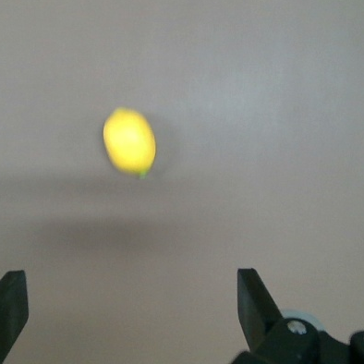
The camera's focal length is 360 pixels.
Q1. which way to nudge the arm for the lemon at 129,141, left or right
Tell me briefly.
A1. My answer: left.

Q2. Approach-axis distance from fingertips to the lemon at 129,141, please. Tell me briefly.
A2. 10.5 inches ahead.

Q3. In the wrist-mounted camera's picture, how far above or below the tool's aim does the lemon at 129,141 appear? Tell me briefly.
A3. Approximately 1.2 inches up.

